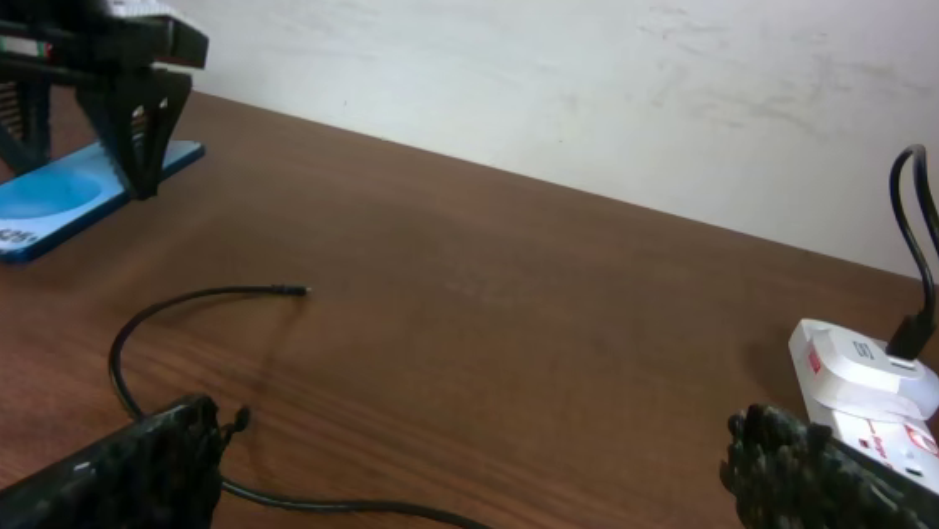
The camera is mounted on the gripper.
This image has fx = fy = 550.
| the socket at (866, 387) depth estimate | 0.321 meters. |
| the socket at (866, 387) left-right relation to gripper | Right. |
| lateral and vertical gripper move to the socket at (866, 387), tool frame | Right: 0.227 meters, down: 0.150 meters. |
